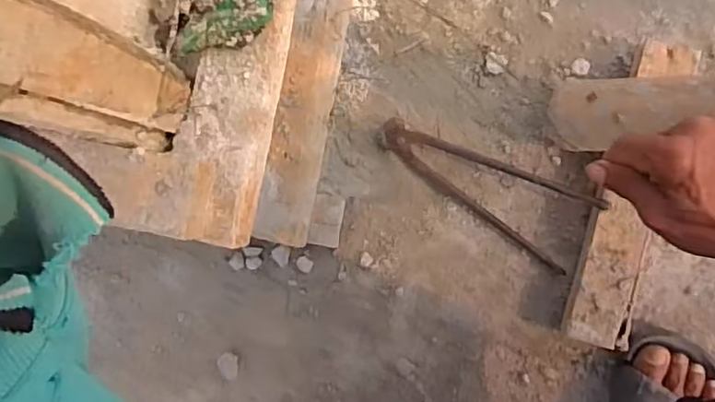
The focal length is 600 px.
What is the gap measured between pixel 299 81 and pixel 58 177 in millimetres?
468

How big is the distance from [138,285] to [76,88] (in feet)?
1.487

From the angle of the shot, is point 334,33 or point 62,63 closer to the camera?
point 62,63

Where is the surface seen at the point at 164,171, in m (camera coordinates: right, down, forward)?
(-0.130, -0.019, 0.405)

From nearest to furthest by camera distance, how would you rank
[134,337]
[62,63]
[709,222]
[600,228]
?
[62,63], [709,222], [600,228], [134,337]

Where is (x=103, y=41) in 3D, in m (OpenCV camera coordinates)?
(-0.139, -0.087, 0.331)

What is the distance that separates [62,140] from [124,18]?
9.2 centimetres

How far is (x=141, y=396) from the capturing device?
73.2 centimetres

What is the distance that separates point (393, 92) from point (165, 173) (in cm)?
33.4

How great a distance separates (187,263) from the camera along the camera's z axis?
713 millimetres

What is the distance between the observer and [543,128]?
0.649 metres

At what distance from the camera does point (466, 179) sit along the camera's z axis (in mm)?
662

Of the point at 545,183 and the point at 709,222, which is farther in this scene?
the point at 545,183

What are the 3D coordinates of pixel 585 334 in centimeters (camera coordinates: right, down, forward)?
(22.7, 13.3, 60.2)

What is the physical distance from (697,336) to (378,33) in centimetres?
46.1

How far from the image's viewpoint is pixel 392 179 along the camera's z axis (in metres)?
0.672

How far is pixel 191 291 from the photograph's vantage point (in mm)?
711

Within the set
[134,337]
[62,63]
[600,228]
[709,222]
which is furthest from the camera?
[134,337]

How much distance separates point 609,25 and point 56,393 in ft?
2.076

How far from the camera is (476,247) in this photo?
2.160 feet

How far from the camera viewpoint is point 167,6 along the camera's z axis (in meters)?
0.407

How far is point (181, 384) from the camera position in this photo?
71.9 centimetres

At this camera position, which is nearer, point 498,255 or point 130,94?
point 130,94
